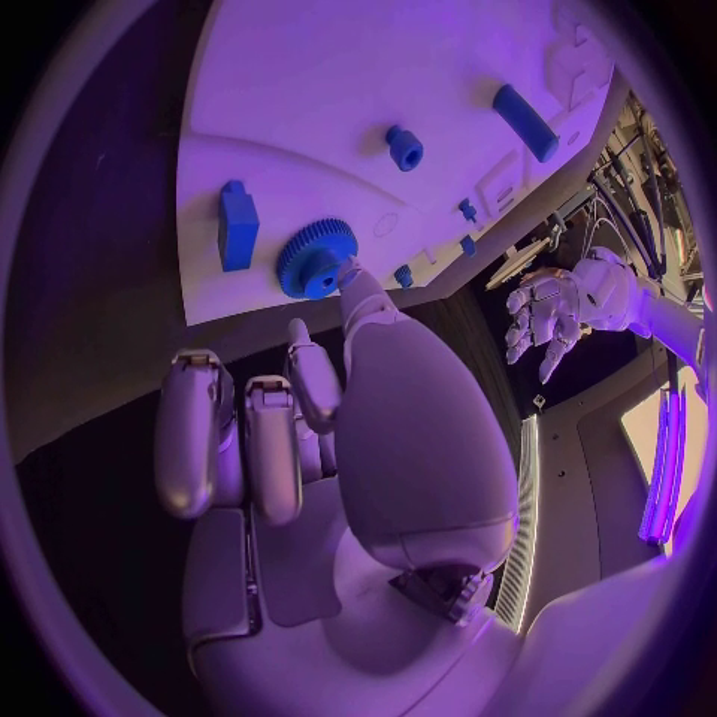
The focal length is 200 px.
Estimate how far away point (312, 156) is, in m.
0.062
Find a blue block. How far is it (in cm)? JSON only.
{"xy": [238, 224], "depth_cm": 5.9}
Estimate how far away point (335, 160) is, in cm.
6.9
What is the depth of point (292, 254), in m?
0.112
